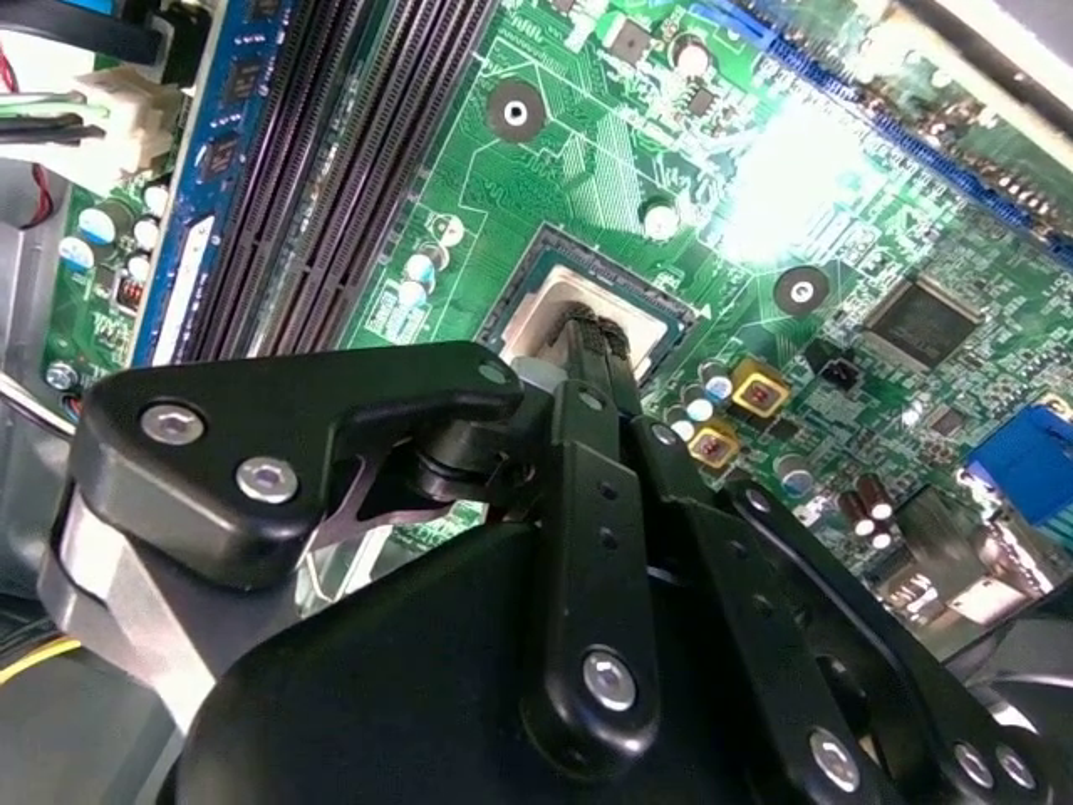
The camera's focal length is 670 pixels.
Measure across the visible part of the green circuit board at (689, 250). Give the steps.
Real size ≈ 15.5 cm
Opposite edges: (440, 141), (1033, 400)
Apparent size = √((1033 - 440)² + (400 - 141)²) = 647 px
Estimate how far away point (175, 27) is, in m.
0.112
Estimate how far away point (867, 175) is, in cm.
13.8
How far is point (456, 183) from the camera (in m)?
0.145
